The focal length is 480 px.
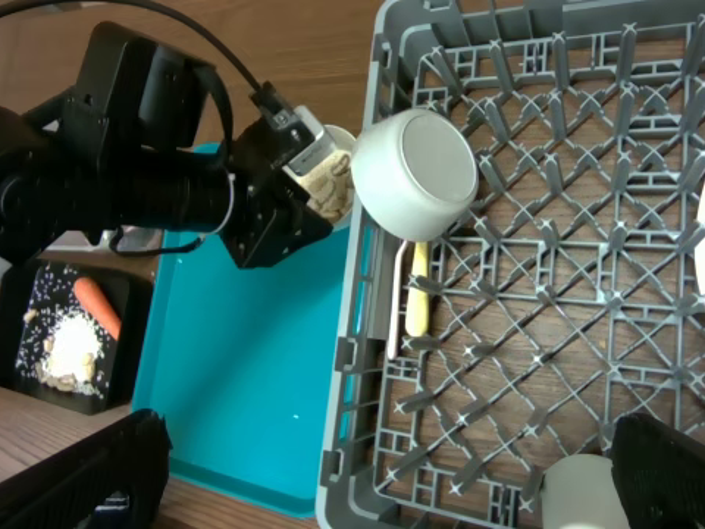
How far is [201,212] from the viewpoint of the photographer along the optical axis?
0.36 m

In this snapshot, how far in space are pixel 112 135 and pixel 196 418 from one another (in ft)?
1.29

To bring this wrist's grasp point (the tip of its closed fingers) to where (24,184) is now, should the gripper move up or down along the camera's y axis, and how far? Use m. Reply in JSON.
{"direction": "up", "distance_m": 0.077}

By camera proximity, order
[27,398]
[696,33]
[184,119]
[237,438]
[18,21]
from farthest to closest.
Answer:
[18,21] → [27,398] → [237,438] → [696,33] → [184,119]

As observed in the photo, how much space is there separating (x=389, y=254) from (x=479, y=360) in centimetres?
13.1

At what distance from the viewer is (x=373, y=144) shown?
386 millimetres

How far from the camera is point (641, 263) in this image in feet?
1.27

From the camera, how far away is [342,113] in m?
0.57

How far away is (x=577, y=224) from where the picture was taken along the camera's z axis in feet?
1.36

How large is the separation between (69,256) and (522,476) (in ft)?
2.26

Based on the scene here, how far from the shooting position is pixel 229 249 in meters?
0.40

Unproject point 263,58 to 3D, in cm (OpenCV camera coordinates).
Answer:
(-11.8, -27.7, 64.7)

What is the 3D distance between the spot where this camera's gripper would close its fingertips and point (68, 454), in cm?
5.4

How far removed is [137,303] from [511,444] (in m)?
0.49

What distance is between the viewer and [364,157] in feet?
1.28

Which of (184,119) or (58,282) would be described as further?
(58,282)

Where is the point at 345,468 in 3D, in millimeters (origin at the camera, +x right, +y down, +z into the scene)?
(-5, 173, 408)

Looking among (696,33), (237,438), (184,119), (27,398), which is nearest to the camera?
(184,119)

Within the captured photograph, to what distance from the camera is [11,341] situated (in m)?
0.75

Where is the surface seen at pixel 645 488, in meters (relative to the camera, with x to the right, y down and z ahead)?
(0.052, 0.040, 0.080)

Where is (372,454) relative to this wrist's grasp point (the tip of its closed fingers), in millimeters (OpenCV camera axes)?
(12, 144, 354)

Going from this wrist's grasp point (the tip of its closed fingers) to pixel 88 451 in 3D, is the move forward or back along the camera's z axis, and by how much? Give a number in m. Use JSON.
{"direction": "back", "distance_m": 0.018}

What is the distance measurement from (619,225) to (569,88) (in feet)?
0.48

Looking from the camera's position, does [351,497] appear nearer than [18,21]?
Yes

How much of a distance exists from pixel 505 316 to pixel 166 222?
0.979 ft

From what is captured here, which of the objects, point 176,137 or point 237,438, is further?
point 237,438

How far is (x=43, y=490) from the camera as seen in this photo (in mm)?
66
